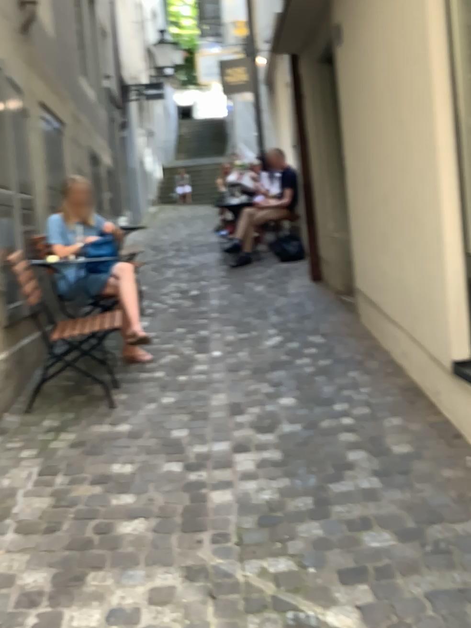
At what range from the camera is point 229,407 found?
411 cm

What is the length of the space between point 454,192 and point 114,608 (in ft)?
6.98

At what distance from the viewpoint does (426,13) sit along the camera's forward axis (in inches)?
129

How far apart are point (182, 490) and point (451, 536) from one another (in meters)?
1.07

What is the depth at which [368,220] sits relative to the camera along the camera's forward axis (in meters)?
4.83

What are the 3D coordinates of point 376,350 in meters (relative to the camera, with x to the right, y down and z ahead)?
(0.88, 0.22, 4.87)

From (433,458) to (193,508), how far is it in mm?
1008

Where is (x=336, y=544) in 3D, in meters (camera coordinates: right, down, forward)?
(0.33, 0.76, 2.61)

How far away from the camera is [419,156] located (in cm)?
362

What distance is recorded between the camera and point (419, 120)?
353 centimetres

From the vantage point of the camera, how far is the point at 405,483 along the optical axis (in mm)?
3003

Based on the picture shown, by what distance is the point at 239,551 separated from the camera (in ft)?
8.62

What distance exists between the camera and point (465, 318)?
3308 millimetres

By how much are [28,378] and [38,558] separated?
2.08 metres

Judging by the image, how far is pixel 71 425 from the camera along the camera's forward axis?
3948mm

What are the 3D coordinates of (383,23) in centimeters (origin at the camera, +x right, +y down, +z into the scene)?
(76, -150, 392)
